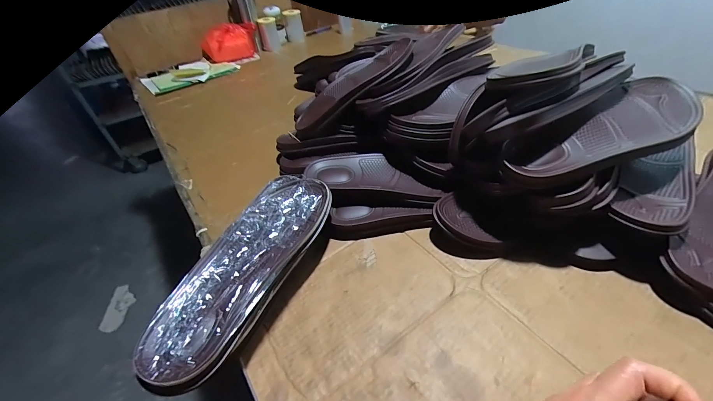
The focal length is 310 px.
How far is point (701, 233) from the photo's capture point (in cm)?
35.1

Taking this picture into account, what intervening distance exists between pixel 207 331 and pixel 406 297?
21.3 centimetres

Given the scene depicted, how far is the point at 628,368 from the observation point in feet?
0.627

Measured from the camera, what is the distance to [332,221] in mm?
438

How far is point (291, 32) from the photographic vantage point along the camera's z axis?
1230mm

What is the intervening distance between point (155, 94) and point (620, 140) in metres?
1.103

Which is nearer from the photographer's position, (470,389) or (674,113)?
(470,389)

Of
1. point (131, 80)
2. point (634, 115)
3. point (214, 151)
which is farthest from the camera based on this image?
point (131, 80)

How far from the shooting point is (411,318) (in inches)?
13.72

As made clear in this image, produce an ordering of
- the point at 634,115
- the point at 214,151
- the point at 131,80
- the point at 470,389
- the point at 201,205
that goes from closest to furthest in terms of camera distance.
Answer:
the point at 470,389
the point at 634,115
the point at 201,205
the point at 214,151
the point at 131,80

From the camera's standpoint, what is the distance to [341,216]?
0.459 metres

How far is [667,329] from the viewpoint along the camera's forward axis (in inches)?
12.36

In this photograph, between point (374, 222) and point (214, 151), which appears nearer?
point (374, 222)

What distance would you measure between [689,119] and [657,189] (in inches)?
3.51

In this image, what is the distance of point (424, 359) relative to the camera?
0.313 m

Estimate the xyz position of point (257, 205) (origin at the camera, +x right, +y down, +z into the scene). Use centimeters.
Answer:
(-13.5, 0.7, 42.3)

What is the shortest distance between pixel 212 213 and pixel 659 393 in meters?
0.520

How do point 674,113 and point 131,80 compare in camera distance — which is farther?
point 131,80

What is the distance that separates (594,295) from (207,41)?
127.6cm

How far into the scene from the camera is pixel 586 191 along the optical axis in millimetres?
343

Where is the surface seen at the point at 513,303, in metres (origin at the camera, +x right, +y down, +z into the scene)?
(0.174, 0.115, 0.344)

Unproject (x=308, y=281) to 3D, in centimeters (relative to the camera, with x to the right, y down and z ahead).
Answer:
(-6.2, 10.4, 40.0)

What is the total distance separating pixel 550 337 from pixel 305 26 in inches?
55.42
